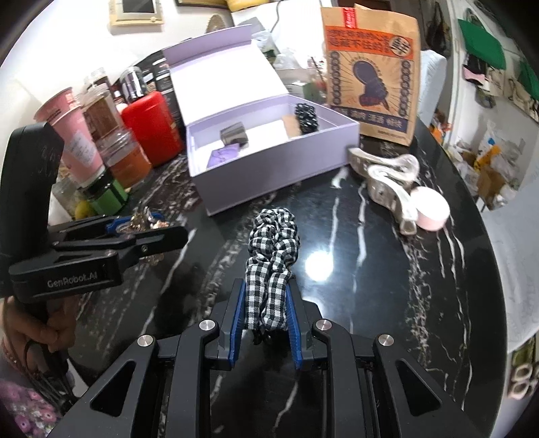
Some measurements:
1. Suppose a laser rangefinder on the camera measures both. Which reflection returns sooner, the black-and-white checked scrunchie or the purple card at x=219, y=155?
the black-and-white checked scrunchie
2. To tow the brown paper bag at x=367, y=96 toward the nearer side edge of the picture, do you pull it right?
yes
3. Does the purple card at x=219, y=155 fail to be nearer the camera than the black-and-white checked scrunchie?
yes
4. Ranking the objects by how close they appear to the image's bottom edge, closest first, does the purple card at x=219, y=155 rank above the black-and-white checked scrunchie?
no
